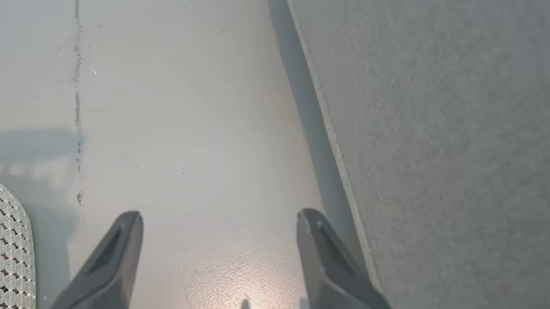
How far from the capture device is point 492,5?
0.326ft

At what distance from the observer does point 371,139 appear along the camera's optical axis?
0.598ft

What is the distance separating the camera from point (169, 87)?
0.389m

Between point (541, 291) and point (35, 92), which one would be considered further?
point (35, 92)

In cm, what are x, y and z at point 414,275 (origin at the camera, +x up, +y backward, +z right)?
(-4.9, -16.6, 5.5)

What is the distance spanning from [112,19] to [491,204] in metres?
0.437

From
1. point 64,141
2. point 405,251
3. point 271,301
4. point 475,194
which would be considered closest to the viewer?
point 475,194

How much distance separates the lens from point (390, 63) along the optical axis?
15.3 centimetres

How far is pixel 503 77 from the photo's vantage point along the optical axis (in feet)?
0.330

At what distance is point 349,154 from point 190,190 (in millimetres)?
179

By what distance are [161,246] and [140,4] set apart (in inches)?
11.41

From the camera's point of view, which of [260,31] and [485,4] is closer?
[485,4]

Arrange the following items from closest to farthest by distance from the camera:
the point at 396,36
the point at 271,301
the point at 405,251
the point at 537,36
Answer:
1. the point at 537,36
2. the point at 396,36
3. the point at 405,251
4. the point at 271,301

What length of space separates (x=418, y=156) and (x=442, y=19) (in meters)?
0.047

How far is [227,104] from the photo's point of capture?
15.00 inches

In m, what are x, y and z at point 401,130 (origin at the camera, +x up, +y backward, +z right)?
(0.009, -0.154, 0.046)

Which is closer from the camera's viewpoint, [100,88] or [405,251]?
[405,251]

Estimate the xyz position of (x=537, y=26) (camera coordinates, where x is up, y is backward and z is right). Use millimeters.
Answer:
(27, -89, 54)

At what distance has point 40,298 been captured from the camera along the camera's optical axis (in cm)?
30.3

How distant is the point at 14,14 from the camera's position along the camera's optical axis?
0.434 meters

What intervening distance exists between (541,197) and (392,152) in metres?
0.069

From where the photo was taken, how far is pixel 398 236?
0.174 metres

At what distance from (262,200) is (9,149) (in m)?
0.269
